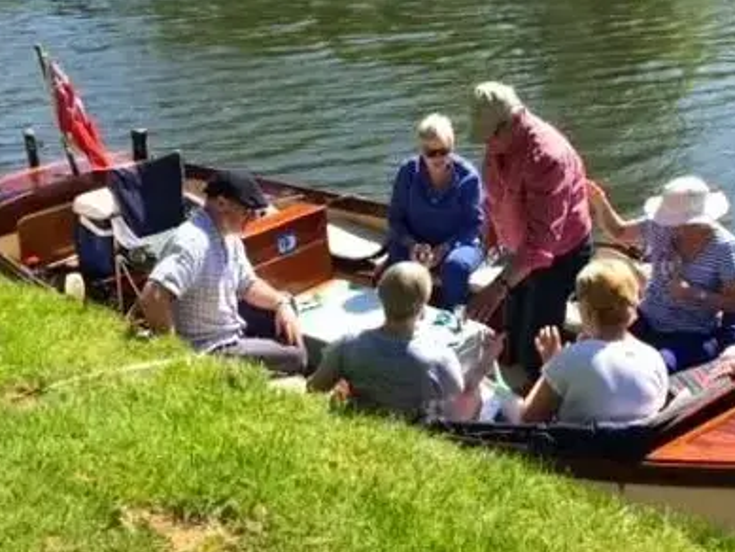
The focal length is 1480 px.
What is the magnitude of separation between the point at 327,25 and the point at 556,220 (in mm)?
20895

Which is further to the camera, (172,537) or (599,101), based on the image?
(599,101)

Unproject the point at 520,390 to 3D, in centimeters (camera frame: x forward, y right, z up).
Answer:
(827, 86, -64)

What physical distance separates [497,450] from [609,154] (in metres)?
11.8

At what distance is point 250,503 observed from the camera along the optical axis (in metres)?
5.35

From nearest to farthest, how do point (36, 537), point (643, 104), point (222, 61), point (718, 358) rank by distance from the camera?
point (36, 537), point (718, 358), point (643, 104), point (222, 61)

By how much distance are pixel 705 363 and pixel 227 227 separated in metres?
2.58

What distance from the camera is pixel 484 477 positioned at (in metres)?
6.04

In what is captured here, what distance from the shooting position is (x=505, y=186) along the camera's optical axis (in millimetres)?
7924

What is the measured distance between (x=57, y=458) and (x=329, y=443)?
108 centimetres

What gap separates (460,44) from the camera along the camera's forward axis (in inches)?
1002

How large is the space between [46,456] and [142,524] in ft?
2.27

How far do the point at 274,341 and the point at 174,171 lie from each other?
8.46 ft

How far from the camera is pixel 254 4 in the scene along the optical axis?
31.2 meters

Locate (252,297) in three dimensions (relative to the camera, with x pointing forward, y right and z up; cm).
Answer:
(835, -65, -12)

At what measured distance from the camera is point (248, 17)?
29.5 meters

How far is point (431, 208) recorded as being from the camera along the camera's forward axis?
924cm

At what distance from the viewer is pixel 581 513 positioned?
5.84 metres

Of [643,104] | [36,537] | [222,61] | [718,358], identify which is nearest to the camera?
[36,537]

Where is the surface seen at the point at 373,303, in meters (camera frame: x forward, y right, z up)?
(9.75, 0.04, -0.18)

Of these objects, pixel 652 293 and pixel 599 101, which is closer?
pixel 652 293

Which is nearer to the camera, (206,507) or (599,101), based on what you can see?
(206,507)

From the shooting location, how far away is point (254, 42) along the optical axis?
87.1 ft
